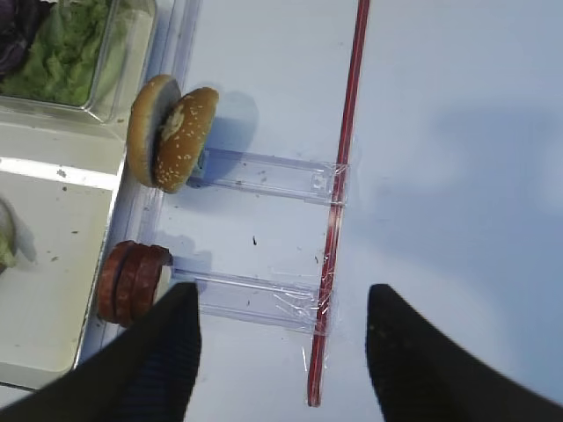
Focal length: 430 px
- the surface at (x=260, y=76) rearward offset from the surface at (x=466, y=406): 34.9 cm.
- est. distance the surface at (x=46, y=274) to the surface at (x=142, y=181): 13.4 cm.
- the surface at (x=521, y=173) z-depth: 39.1 cm.
